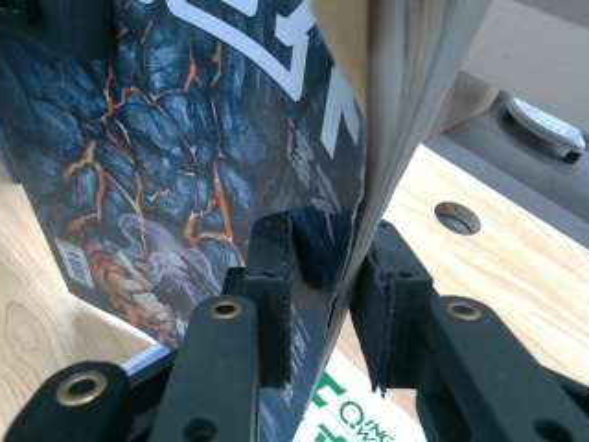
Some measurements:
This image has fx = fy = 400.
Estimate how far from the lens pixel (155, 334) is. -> Maybe 0.230 m.
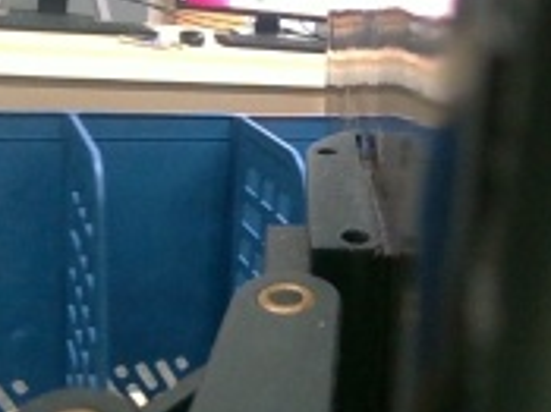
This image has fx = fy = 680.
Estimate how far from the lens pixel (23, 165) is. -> Maybe 0.309 m.
